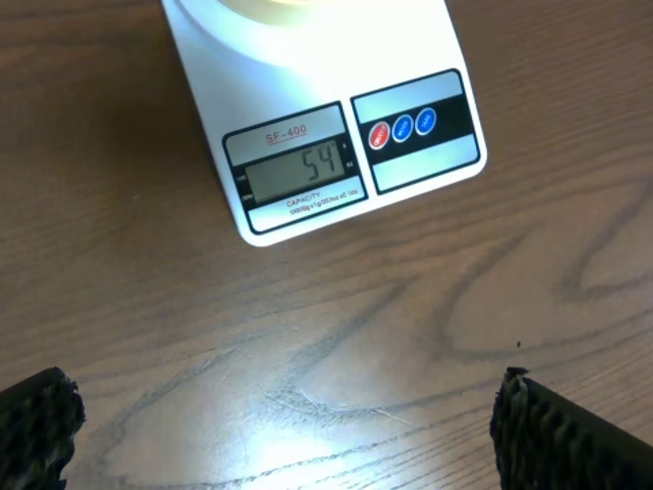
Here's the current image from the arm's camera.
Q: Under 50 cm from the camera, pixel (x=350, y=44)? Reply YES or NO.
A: YES.
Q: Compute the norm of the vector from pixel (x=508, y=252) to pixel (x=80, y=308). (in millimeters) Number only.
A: 253
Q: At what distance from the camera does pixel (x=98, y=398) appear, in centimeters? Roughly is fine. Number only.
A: 23
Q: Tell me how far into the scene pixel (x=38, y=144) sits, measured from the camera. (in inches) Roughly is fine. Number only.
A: 9
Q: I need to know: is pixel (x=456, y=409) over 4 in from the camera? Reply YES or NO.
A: YES.
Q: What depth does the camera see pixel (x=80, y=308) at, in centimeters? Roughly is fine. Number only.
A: 23
